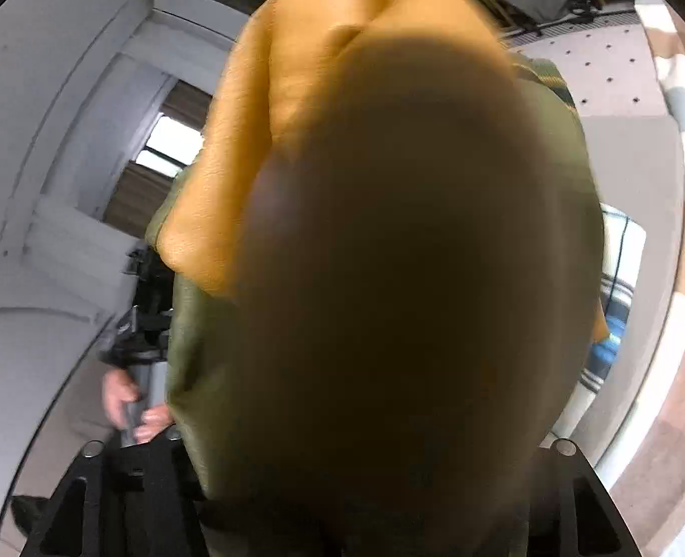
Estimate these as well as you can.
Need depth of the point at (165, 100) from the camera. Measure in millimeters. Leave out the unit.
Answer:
2784
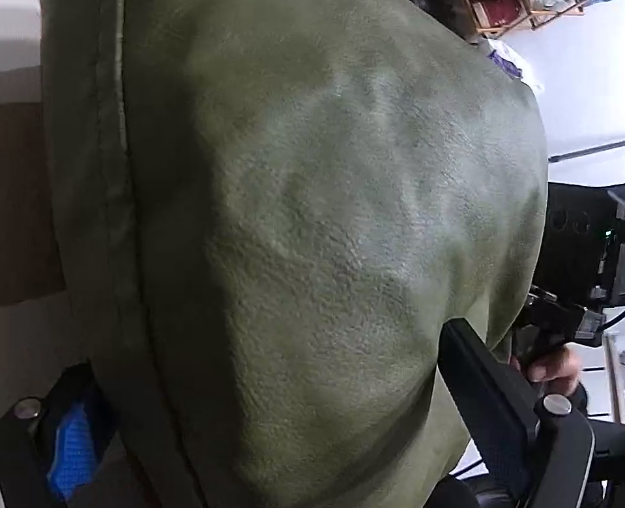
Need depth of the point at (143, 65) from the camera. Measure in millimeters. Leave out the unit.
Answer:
67
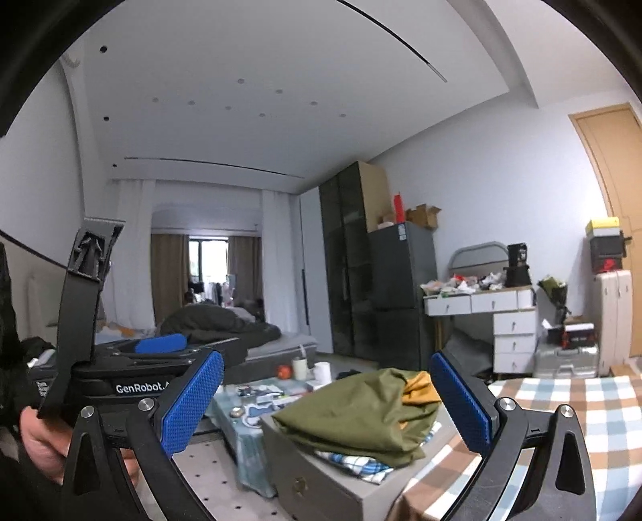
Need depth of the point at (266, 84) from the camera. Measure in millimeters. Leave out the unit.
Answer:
1445
